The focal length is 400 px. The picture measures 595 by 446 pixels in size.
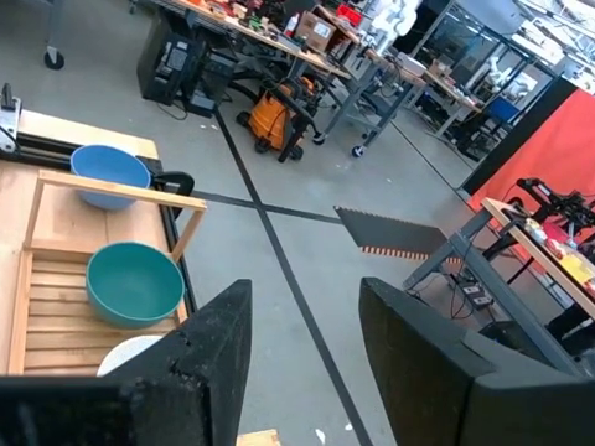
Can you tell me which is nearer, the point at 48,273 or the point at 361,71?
the point at 48,273

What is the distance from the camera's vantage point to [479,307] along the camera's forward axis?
8.645ft

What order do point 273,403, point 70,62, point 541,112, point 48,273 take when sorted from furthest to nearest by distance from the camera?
point 541,112
point 70,62
point 273,403
point 48,273

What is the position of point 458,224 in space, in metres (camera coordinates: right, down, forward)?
(1.698, 0.021, 4.402)

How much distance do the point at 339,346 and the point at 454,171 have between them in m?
4.59

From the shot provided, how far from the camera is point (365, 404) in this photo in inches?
74.68

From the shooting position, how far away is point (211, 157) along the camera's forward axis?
9.103 feet

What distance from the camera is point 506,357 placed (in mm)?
66

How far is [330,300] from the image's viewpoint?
232.3 centimetres

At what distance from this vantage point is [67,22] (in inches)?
125.61

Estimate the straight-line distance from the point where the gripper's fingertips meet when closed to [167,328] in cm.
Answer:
59.3

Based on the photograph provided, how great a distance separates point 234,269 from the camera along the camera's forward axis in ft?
6.83

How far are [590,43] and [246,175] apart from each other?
4864mm

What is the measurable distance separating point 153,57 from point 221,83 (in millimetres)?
537

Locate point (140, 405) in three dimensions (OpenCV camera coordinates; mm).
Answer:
(-14, 17, 35)

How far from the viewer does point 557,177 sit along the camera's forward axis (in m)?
4.37

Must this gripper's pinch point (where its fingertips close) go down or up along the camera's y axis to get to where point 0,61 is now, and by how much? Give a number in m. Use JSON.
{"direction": "up", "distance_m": 1.025}

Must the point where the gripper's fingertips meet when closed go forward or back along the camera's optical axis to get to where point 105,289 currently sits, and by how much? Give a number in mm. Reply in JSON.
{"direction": "forward", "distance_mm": 500}

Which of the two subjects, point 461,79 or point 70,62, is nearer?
point 70,62

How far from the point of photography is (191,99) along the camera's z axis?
10.134 ft

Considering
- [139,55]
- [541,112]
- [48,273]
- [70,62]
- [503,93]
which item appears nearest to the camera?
[48,273]

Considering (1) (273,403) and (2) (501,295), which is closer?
(1) (273,403)

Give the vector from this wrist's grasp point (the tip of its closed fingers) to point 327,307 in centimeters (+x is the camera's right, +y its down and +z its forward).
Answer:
(16.3, 45.8, 215.4)

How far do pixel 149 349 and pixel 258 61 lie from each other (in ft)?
12.55

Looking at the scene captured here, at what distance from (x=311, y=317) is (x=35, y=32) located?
285.5 centimetres

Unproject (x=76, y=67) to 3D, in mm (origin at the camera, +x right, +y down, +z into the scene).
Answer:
(-1585, -1114, 2725)

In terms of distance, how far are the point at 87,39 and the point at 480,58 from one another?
17.355 ft
